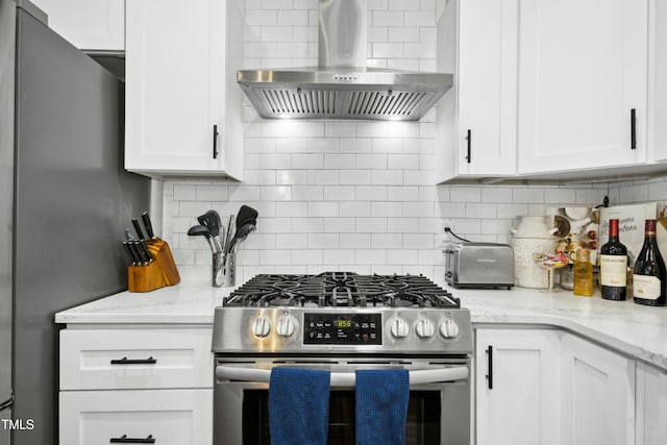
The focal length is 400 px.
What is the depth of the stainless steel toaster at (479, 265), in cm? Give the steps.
Endpoints: (444, 264), (514, 265)
Actual span: about 33.1 cm
Span in the image = sqrt((514 - 444)^2 + (265 - 264)^2) = 70 px
Depth = focal length * actual span / span in the image = 400 * 33.1 / 70 = 189.1 cm
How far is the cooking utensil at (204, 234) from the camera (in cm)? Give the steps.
Endpoints: (187, 230), (217, 251)
Actual span: about 17.3 cm
Span in the image = sqrt((217 - 187)^2 + (251 - 230)^2) = 37 px
Depth = focal length * actual span / span in the image = 400 * 17.3 / 37 = 187.0 cm
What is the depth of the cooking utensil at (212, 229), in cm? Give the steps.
Endpoints: (202, 214), (221, 251)
Actual span: about 20.4 cm
Span in the image = sqrt((221 - 202)^2 + (251 - 214)^2) = 42 px
Depth = focal length * actual span / span in the image = 400 * 20.4 / 42 = 194.3 cm
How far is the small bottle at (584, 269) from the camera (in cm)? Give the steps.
Endpoints: (583, 248), (583, 296)
Actual span: about 22.0 cm
Span in the image = 296 - 248 = 48 px
Depth = focal length * actual span / span in the image = 400 * 22.0 / 48 = 183.3 cm
